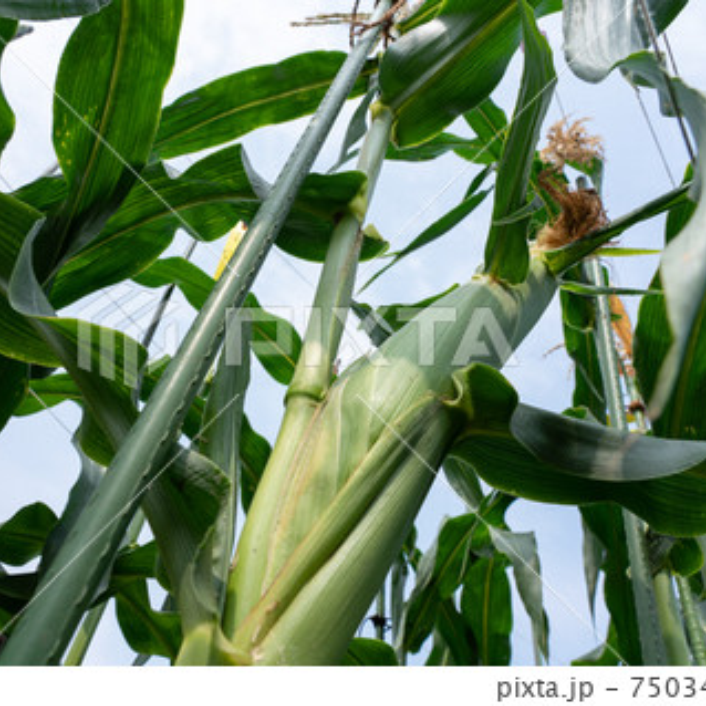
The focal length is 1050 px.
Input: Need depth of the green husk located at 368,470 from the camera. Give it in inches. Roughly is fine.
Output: Somewhere near 23 inches.
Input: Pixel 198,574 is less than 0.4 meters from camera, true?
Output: No
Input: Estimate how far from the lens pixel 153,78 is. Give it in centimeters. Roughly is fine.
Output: I'd say 73 centimeters.
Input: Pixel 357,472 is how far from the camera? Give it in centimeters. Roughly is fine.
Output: The camera is 58 centimeters from pixel 357,472.
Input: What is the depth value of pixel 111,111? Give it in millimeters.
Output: I'd say 732 millimeters.
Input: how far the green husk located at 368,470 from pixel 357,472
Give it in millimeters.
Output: roughly 6 millimeters
